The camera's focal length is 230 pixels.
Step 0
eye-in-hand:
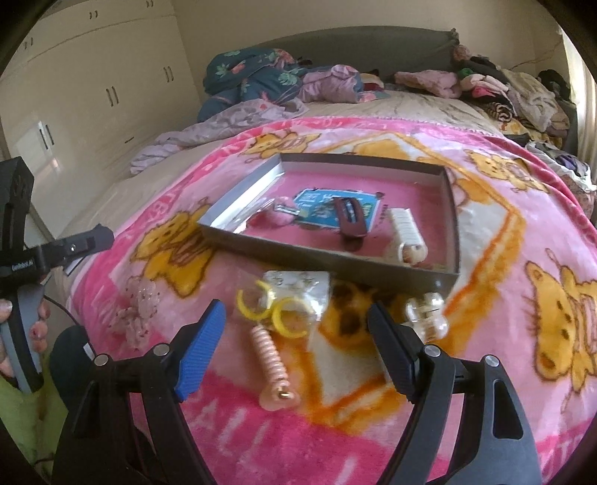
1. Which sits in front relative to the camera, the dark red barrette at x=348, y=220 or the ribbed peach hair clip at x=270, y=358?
ribbed peach hair clip
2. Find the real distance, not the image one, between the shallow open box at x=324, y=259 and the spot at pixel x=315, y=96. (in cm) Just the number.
128.1
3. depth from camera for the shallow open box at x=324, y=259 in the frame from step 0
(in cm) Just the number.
20.8
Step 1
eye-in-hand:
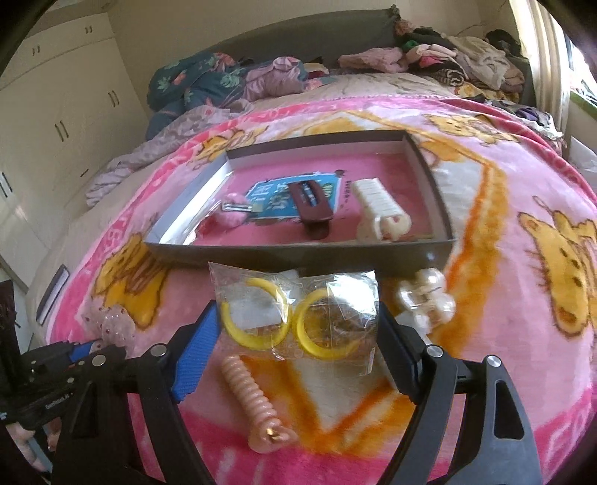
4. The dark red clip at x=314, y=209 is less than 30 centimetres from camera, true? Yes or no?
Yes
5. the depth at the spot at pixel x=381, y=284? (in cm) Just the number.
16.6
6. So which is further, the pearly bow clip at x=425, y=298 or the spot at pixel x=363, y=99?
spot at pixel x=363, y=99
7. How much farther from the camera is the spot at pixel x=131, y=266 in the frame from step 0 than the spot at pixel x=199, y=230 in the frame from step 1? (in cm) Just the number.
6.7
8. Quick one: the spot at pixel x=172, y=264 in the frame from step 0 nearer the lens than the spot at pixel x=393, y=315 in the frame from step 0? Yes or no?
No
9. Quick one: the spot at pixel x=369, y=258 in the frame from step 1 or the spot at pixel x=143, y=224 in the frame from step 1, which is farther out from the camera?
spot at pixel x=143, y=224 in the frame from step 1
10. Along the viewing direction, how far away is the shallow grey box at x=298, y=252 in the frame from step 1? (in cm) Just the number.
16.3
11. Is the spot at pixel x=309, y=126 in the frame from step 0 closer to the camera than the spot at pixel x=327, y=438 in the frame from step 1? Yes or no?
No
